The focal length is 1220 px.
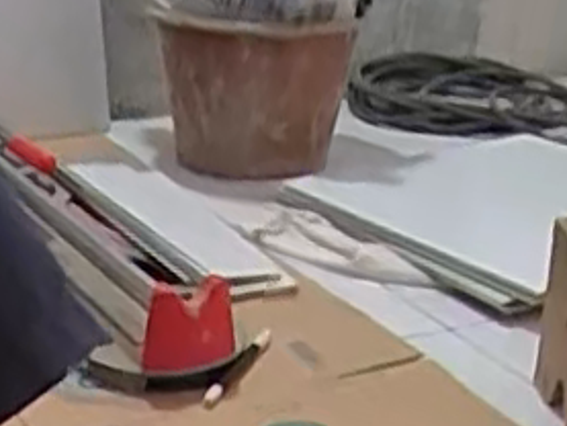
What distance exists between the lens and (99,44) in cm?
174.0

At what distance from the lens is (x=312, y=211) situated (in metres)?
1.36

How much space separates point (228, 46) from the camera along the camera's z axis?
1.46 meters

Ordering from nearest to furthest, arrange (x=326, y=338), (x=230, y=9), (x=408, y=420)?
(x=408, y=420) < (x=326, y=338) < (x=230, y=9)

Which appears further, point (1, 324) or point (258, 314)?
point (258, 314)

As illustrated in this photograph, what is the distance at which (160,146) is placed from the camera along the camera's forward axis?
5.721 ft

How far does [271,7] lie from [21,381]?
49.99 inches

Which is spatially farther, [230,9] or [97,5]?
[97,5]

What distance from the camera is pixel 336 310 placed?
109.5 centimetres

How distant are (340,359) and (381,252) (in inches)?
8.72

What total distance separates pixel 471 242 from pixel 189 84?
45.6 centimetres

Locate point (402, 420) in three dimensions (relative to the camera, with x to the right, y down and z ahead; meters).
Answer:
(0.092, 0.161, 0.946)

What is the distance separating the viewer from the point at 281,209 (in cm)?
137.9

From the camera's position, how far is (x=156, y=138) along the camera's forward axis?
68.72 inches

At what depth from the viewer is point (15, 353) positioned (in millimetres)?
417

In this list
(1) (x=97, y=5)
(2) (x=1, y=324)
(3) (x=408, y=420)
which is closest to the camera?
(2) (x=1, y=324)

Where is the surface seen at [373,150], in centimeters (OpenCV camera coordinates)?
(13.1, -9.1, 180.8)

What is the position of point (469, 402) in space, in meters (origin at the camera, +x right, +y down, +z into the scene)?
(0.149, 0.151, 0.981)

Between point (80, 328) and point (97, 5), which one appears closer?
point (80, 328)

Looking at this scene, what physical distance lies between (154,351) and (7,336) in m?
0.58

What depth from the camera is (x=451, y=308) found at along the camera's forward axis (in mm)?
1194

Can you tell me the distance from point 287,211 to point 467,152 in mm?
392

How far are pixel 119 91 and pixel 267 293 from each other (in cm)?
77.7
